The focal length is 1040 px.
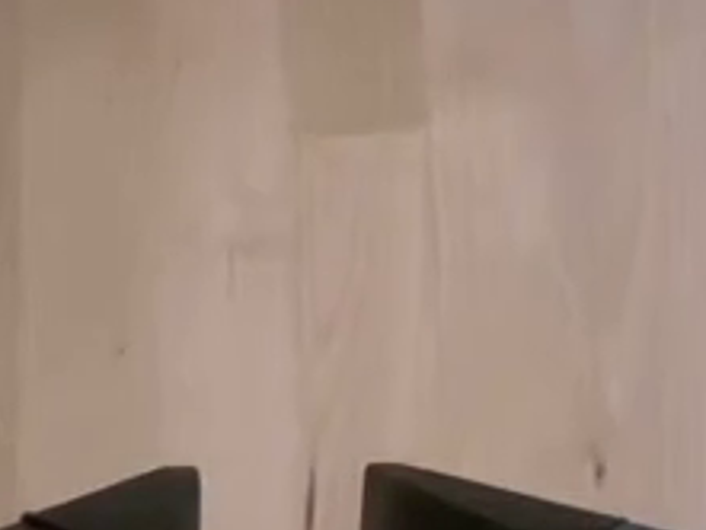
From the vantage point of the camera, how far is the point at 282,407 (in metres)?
0.346

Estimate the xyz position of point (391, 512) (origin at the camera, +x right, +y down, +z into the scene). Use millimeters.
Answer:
(3, 23, 98)

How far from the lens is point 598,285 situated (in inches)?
14.31

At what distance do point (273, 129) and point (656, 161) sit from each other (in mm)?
133

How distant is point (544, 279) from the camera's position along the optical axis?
0.365 m

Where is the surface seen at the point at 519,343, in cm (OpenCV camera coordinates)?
(5.3, 2.7, 35.5)

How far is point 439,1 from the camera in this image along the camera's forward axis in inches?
16.06

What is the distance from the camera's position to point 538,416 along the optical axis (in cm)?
34.6

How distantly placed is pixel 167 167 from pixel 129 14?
0.071 metres

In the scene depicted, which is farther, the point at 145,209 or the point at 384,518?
the point at 145,209

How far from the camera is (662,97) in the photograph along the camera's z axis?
1.284 ft

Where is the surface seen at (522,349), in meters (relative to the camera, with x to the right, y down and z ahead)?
(0.054, 0.029, 0.355)

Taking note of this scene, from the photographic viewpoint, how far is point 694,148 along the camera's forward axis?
1.258 ft

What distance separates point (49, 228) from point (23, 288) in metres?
0.025

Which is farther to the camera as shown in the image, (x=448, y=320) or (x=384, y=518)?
(x=448, y=320)

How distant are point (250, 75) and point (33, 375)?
0.139 meters

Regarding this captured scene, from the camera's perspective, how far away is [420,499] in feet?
0.307

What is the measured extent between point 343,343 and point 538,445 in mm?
71

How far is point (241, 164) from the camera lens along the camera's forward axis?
1.249 feet

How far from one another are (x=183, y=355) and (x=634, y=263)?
0.154 m

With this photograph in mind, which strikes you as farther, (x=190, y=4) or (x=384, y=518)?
(x=190, y=4)
